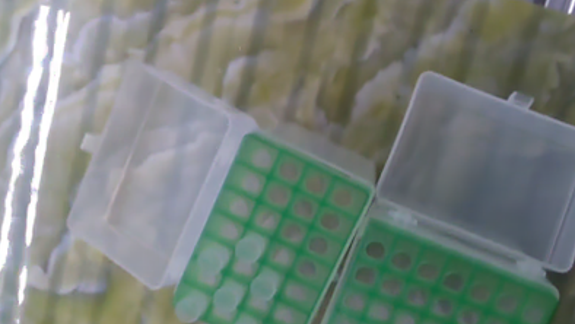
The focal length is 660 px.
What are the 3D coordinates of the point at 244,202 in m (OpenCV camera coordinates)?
(-0.026, 0.024, 0.397)

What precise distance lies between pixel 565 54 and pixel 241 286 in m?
0.290

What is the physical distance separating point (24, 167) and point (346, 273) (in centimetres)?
31.3

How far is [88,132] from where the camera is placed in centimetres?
55.2

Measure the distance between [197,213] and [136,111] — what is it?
15.9 centimetres

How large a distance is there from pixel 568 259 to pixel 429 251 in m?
0.086

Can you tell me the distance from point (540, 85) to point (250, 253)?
0.834ft

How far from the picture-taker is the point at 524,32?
1.578 ft

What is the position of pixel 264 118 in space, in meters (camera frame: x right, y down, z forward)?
(-0.018, -0.034, 0.524)

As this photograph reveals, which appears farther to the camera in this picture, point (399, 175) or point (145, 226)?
point (145, 226)

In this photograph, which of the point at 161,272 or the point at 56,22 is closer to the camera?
the point at 161,272

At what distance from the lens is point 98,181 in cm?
55.5

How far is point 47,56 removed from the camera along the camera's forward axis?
1.801 ft

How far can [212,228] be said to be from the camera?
15.80 inches

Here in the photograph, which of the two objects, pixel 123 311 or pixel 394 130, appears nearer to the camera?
pixel 394 130

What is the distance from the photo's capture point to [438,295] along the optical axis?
0.384 m

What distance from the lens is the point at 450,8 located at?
488mm

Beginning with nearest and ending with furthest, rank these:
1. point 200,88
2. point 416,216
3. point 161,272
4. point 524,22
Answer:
point 416,216 → point 161,272 → point 524,22 → point 200,88

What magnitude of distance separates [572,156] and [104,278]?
1.283ft

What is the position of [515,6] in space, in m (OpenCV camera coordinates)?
(0.168, -0.114, 0.480)

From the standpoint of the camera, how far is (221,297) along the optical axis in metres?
0.401

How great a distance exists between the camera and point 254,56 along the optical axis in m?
0.519

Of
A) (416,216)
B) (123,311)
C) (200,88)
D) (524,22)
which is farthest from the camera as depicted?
(123,311)
